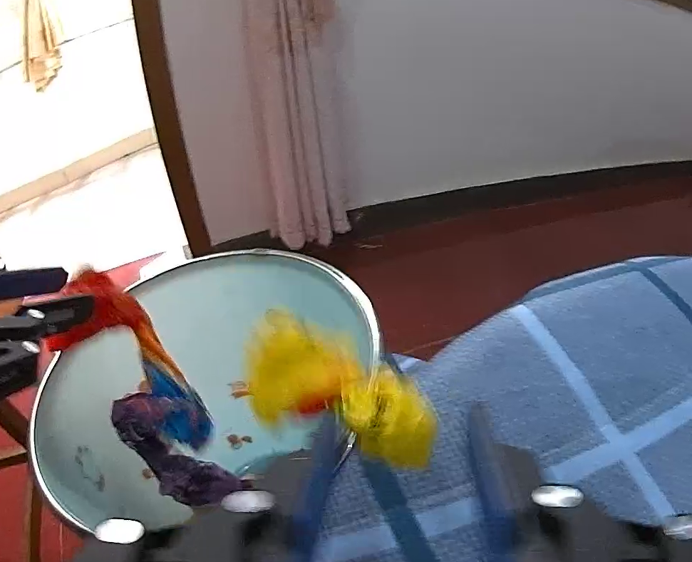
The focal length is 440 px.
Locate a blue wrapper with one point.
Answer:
(182, 400)

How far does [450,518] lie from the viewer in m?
0.145

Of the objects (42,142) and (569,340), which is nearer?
(569,340)

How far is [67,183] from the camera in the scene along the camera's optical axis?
2365 mm

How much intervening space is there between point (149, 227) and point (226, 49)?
1007mm

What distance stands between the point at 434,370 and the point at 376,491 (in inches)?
2.76

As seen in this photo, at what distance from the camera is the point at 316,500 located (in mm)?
81

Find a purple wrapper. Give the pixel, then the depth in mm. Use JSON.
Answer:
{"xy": [161, 450], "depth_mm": 302}

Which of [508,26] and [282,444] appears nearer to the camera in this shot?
[282,444]

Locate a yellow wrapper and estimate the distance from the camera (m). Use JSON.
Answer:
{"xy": [331, 381], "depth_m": 0.130}

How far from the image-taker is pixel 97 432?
267mm

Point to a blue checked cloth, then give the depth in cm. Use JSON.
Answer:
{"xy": [616, 354], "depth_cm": 19.7}

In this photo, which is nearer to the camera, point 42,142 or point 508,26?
point 508,26

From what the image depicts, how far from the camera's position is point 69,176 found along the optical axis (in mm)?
2361

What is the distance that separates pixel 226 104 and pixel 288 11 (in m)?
0.292

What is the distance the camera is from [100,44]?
6.706 feet

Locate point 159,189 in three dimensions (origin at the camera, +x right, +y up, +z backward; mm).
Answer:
(-914, 449, -1986)

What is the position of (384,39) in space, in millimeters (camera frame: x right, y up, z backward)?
(86, 648, -1049)

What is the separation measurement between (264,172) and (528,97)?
874 mm

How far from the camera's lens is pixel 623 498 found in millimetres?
141

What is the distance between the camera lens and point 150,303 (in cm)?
30.8
